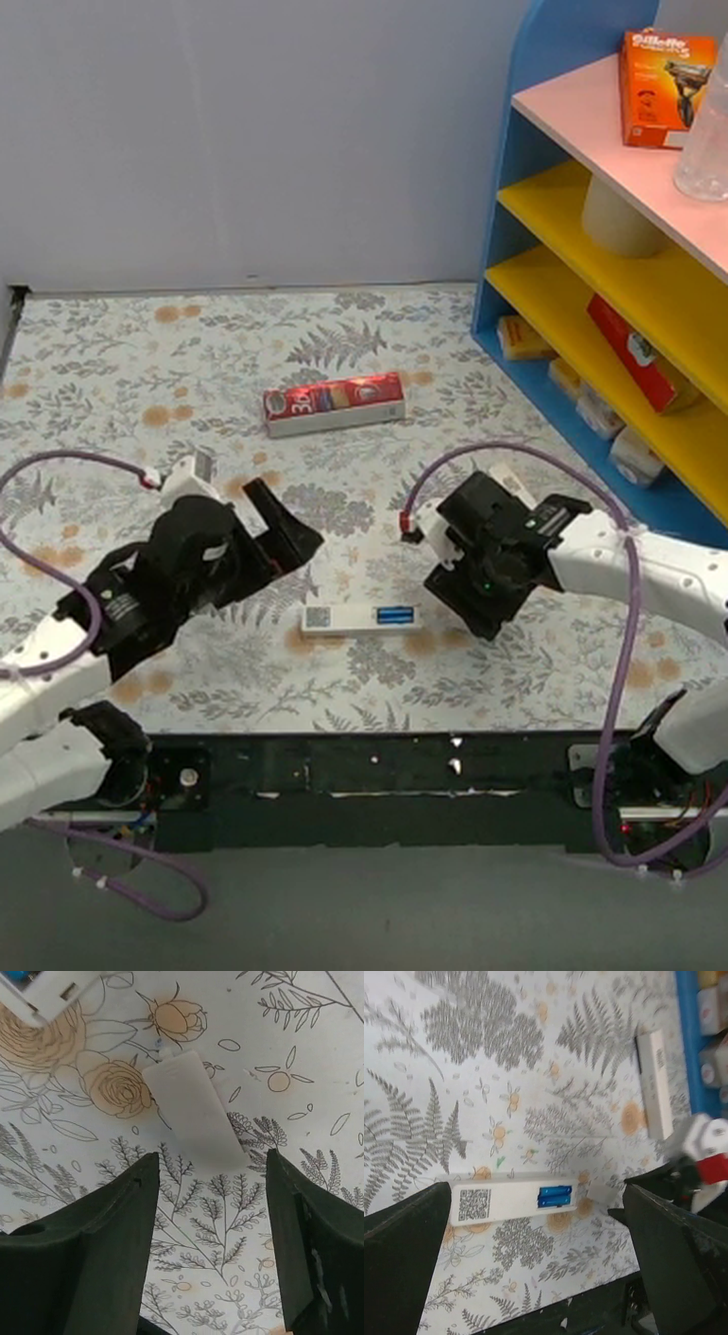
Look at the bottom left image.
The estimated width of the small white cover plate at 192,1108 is 0.03 metres.
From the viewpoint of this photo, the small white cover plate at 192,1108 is 0.16 metres away.
